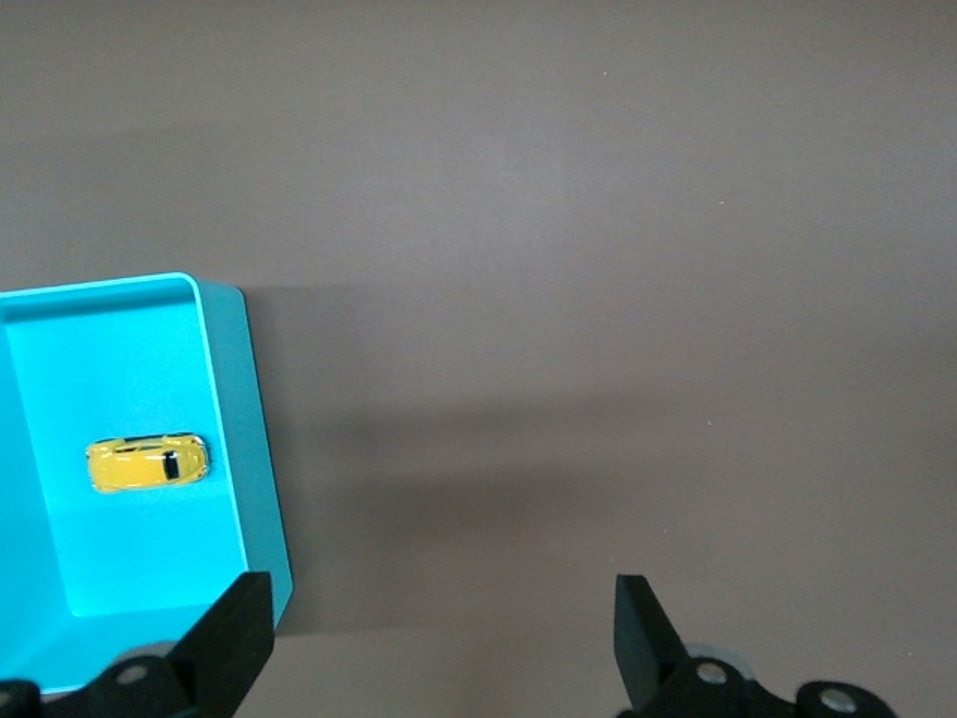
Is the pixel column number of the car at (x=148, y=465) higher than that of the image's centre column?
No

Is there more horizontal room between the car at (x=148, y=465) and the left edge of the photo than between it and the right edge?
No

